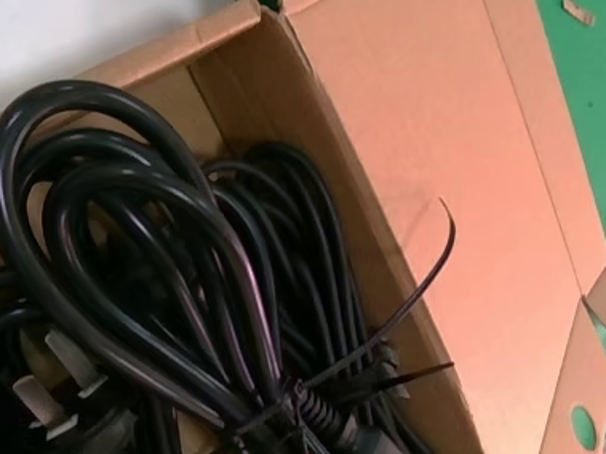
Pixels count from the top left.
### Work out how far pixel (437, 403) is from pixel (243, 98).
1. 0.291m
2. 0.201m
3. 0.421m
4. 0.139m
4

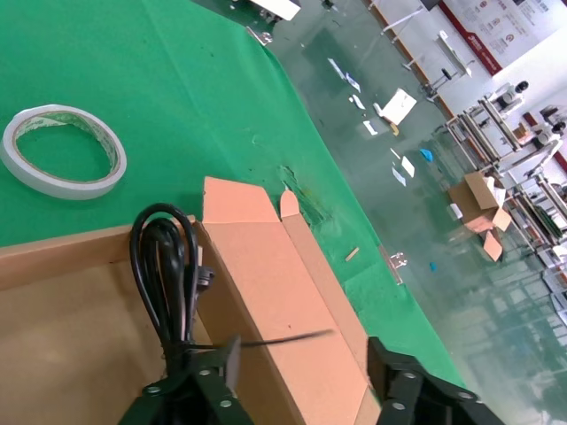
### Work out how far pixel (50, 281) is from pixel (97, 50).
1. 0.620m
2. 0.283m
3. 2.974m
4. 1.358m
2

